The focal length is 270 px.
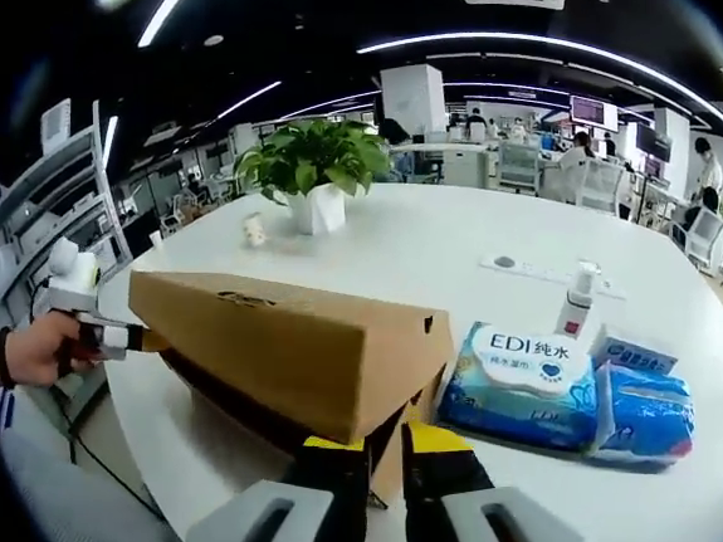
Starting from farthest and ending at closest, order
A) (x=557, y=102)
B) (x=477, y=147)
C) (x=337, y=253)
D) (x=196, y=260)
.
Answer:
(x=557, y=102)
(x=477, y=147)
(x=196, y=260)
(x=337, y=253)

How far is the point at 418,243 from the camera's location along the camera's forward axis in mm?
544

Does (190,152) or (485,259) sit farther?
(190,152)

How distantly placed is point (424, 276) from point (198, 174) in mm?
6303

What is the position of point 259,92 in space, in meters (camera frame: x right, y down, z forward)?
(-2.142, -3.675, 4.231)

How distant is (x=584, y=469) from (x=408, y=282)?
1.183 feet

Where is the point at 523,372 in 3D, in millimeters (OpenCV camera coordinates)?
(124, 77, 166)

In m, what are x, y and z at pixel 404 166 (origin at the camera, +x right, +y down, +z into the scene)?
(0.646, -1.676, 3.966)

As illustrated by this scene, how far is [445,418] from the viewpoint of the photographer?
20.2 centimetres

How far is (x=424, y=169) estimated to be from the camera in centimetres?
413.6

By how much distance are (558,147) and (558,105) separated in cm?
169.9

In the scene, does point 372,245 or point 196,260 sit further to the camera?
point 196,260

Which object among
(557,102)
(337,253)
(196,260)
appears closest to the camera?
(337,253)

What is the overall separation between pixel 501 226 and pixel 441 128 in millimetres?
5252

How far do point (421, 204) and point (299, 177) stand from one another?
42.1 cm

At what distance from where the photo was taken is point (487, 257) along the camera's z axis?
0.457 metres

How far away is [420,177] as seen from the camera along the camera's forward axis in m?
4.082

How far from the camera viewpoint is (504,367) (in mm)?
176

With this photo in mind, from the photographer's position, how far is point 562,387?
140mm

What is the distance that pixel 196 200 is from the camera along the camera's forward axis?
13.547ft

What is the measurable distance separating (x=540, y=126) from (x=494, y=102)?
120.5 centimetres

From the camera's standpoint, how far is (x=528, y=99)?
4365 millimetres

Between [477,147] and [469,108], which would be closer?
[477,147]
